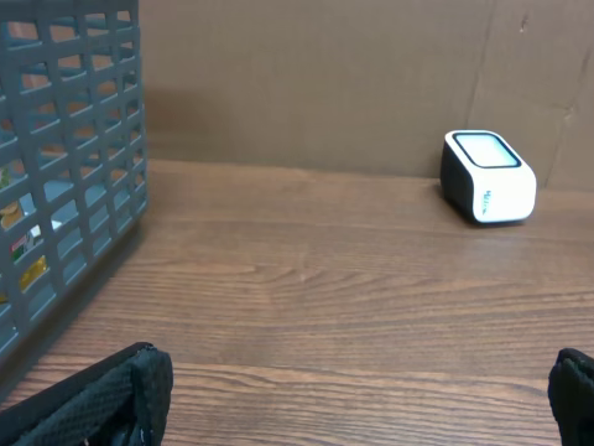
Query: Tell me how the hand must move, in its own frame, to be at the blue-grey basket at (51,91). Give it in m. No need to be exact.
Result: left by 0.18 m, up by 0.04 m and forward by 0.18 m
